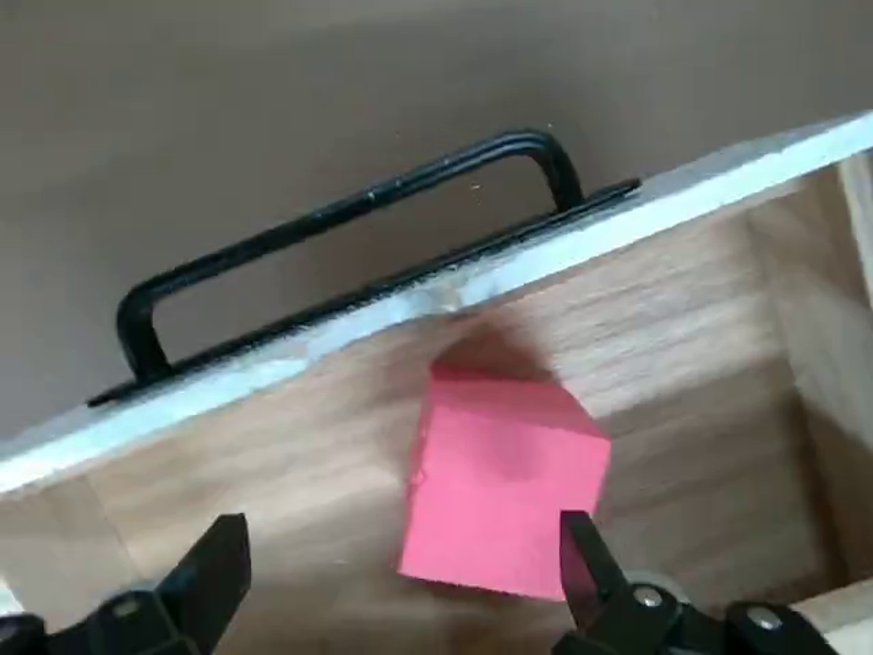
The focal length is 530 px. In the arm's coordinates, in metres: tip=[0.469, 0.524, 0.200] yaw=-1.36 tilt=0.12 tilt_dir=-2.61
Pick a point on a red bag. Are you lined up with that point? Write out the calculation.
Red bag: at (498, 472)
Where the gripper would land: (410, 485)
Gap right in the picture ≈ 0.028 m
Gap up in the picture ≈ 0.004 m
Picture right, in the arm's axes = (cos(yaw), sin(yaw)) = (cos(-1.36), sin(-1.36)) = (0.209, -0.978)
Picture up, in the arm's axes = (-sin(yaw), cos(yaw)) = (0.978, 0.209)
Move = gap right · picture right + gap up · picture up = 0.028 · (0.209, -0.978) + 0.004 · (0.978, 0.209) = (0.010, -0.027) m
Goal = tip + move = (0.469, 0.524) + (0.010, -0.027) = (0.479, 0.497) m
Distance to move = √(0.010² + (-0.027)²) = 0.029 m
Lined up (within 0.02 m)? 0.029 ≥ 0.02, so no
